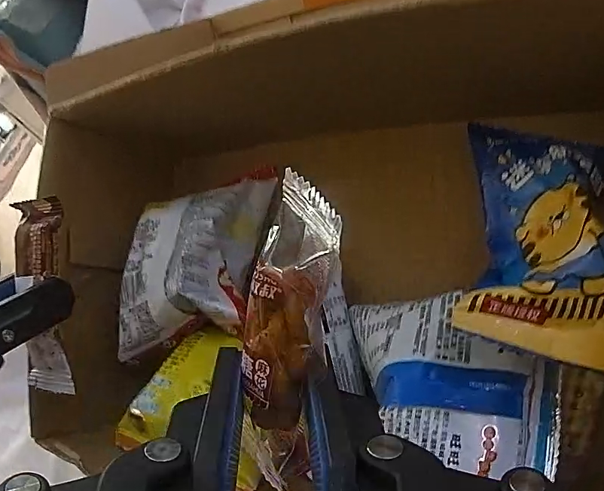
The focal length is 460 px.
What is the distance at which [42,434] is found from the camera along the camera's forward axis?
0.667 ft

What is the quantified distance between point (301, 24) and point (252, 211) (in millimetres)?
124

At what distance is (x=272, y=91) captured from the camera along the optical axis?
0.650 feet

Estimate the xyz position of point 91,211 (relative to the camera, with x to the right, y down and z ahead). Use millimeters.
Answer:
(-119, -19, 244)

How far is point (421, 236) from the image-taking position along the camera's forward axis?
0.220 meters

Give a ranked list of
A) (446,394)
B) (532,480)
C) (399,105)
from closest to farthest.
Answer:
(532,480), (446,394), (399,105)

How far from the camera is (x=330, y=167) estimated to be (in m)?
0.246

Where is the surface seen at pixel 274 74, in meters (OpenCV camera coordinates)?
(-0.011, -0.070, 0.181)

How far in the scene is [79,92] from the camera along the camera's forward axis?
236 millimetres

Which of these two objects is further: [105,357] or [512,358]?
[105,357]

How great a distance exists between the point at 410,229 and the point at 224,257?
0.094 metres

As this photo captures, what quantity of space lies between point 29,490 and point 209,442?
0.111ft

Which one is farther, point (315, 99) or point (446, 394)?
point (315, 99)

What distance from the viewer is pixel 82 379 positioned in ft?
0.762

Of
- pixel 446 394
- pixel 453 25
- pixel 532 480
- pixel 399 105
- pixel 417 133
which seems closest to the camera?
pixel 532 480

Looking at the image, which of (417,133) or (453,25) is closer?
(453,25)

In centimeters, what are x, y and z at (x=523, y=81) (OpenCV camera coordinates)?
(9.2, -6.7, 16.7)

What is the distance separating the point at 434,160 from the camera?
0.220 meters

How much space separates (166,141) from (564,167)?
0.704ft

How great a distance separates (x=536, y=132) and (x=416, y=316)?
10.6 cm

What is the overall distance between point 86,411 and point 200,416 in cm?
18.7

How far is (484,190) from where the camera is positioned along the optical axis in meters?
0.185

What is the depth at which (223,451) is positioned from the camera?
0.252 ft
